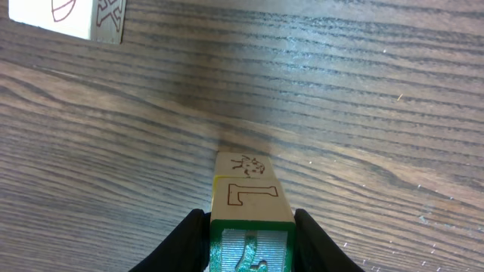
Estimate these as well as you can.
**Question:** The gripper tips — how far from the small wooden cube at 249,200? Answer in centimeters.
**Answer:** 1.0 cm

